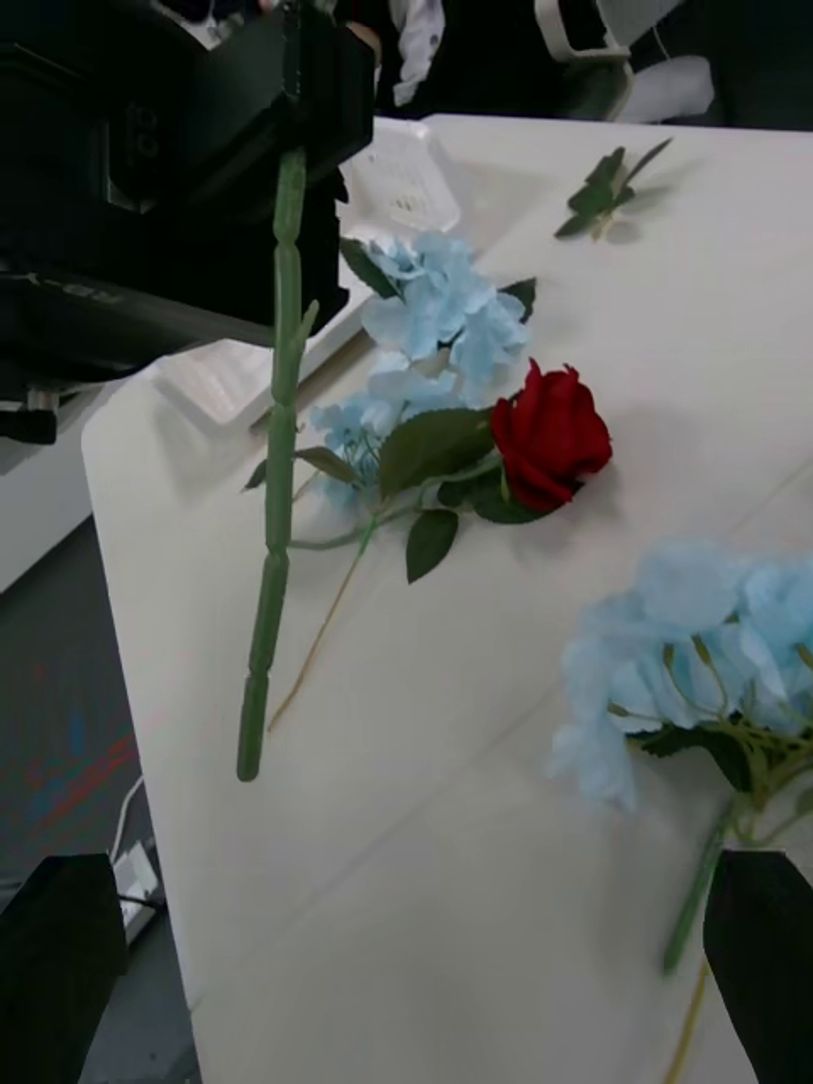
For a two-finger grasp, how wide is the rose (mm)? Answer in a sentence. The rose is roughly 65 mm across.
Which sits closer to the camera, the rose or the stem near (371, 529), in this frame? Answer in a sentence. Out of the rose and the stem near (371, 529), closest to the camera is the rose.
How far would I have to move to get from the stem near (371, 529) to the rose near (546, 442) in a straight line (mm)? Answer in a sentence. Measured in 3D, the distance from the stem near (371, 529) to the rose near (546, 442) is 171 mm.
